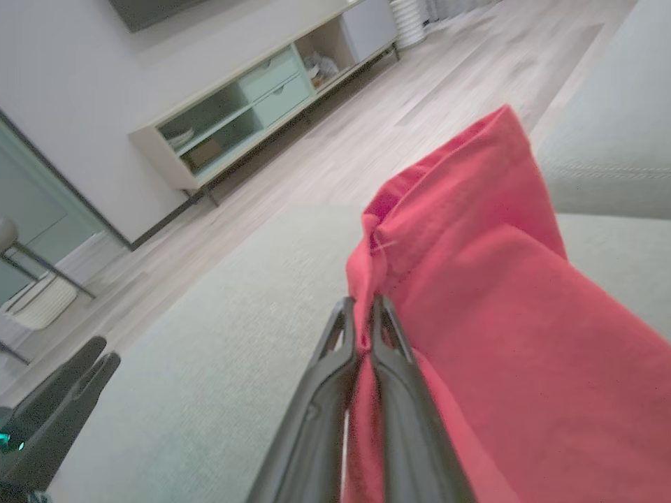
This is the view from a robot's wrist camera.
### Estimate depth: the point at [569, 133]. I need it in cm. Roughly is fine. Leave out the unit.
45

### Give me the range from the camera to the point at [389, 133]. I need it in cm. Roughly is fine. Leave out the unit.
172

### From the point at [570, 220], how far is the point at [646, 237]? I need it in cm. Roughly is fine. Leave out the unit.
7

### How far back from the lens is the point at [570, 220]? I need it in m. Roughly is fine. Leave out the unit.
0.31

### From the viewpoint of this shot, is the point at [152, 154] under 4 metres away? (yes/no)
Yes.

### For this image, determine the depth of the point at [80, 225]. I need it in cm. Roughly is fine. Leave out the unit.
246

